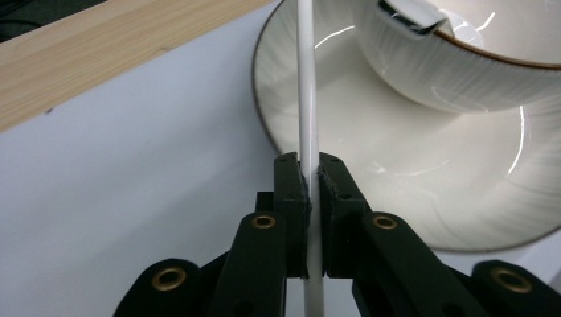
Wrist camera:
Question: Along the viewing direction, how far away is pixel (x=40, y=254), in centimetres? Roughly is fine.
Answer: 14

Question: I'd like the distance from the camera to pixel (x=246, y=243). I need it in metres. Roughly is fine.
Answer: 0.06

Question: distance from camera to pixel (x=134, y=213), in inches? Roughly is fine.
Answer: 6

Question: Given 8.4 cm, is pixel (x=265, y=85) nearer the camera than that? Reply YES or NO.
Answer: NO

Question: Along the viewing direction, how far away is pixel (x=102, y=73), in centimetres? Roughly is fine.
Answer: 21

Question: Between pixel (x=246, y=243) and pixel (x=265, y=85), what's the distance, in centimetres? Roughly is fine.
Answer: 10

